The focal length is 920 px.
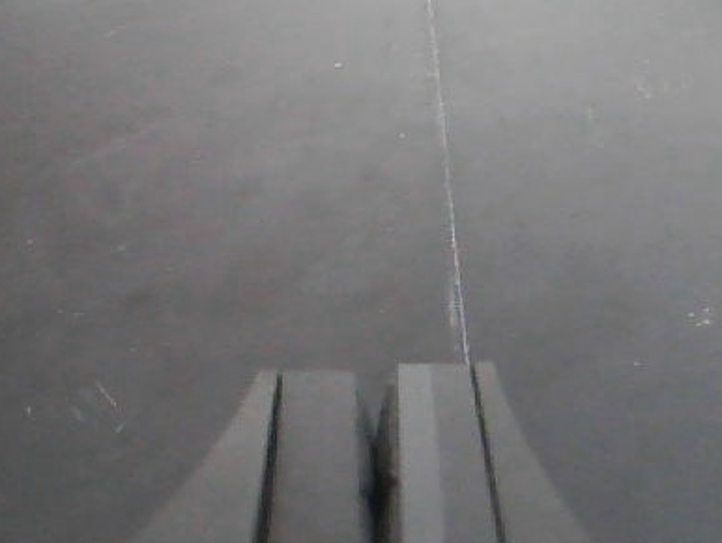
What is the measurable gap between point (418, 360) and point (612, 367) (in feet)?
0.209

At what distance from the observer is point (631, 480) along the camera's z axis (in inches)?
10.71

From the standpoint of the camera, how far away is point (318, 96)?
1.481ft

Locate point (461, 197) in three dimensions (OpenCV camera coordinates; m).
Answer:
(0.042, -0.031, 0.381)

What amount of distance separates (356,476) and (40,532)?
202mm

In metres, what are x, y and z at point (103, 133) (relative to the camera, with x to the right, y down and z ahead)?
(-0.121, -0.065, 0.432)

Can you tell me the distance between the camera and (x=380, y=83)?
0.458m

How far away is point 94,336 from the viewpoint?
1.079ft

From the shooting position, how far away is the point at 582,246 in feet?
1.159

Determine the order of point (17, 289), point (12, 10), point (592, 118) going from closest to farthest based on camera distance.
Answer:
1. point (17, 289)
2. point (592, 118)
3. point (12, 10)

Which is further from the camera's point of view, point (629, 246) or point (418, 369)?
point (629, 246)

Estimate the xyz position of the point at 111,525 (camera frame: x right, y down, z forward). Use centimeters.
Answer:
(-7.0, 7.1, 27.0)

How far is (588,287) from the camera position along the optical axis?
0.335 m

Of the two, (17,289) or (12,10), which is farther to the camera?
(12,10)

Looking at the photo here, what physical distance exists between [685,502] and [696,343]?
6.5 cm

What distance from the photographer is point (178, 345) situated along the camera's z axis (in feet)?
1.062

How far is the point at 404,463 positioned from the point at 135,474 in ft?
0.678

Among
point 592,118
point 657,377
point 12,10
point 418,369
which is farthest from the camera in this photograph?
point 12,10

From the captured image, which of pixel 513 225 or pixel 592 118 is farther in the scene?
pixel 592 118

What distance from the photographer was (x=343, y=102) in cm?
44.5

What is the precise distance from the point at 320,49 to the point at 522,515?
16.80 inches

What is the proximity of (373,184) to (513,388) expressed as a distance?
12.5 cm

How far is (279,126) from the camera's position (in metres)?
0.431
